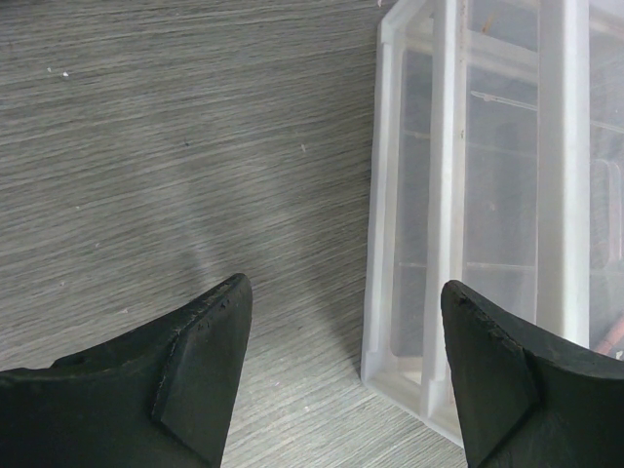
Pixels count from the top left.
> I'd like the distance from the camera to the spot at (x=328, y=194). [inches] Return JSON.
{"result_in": 9.7}
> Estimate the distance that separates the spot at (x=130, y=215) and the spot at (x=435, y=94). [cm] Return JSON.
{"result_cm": 15.7}
